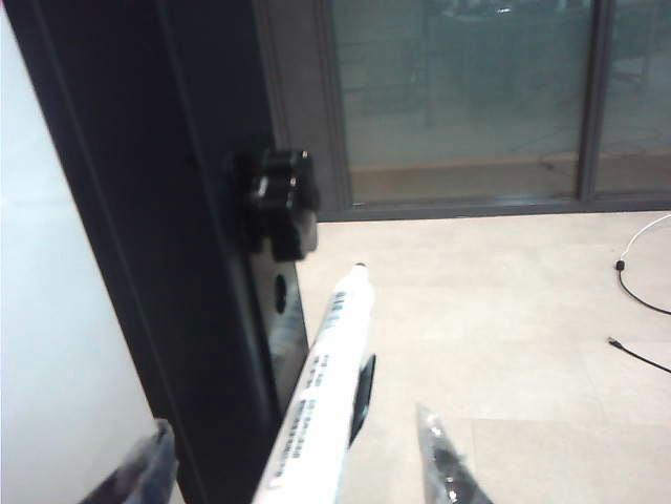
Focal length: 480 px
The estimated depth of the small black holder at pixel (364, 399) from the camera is 0.11 m.
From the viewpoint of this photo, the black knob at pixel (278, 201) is 0.09 m away.
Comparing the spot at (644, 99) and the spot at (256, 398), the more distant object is the spot at (644, 99).
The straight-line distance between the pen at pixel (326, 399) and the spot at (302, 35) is 1.56 m.
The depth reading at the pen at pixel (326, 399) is 0.11 m.
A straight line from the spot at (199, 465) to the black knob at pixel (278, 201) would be 0.07 m long.
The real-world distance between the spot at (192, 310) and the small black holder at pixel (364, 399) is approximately 0.05 m.
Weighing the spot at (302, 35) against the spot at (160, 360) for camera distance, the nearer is the spot at (160, 360).
